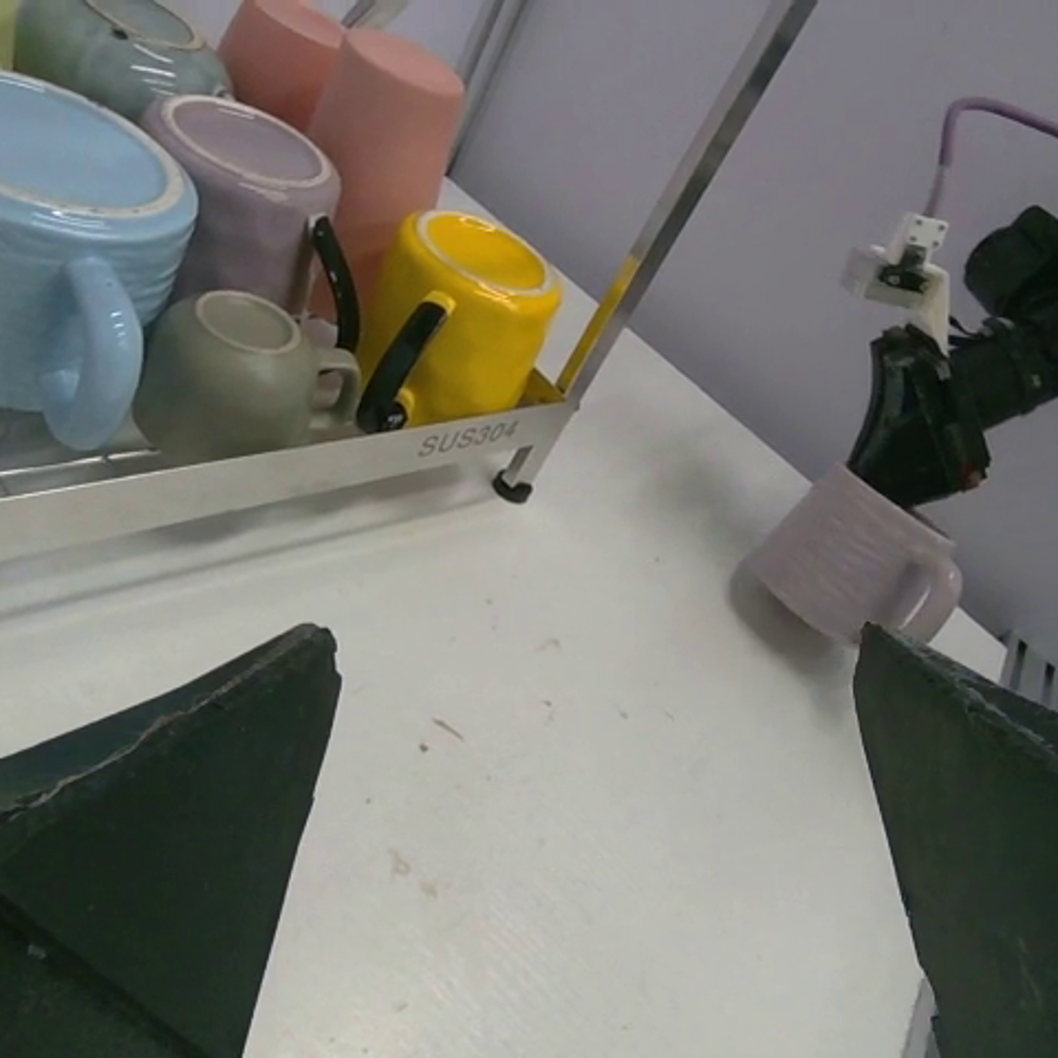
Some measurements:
For the mauve mug at [849, 560], is its width over 7cm?

yes

what depth is the yellow cup at [461, 309] at
I need it in cm. Number only.

38.0

Let me check the distance from the dish rack at [16, 501] to the yellow cup at [461, 309]. I need it in cm. Number only.

18.9

Along the viewing direction, how far away is the mauve mug at [849, 560] (cm)? Number only.

51.3

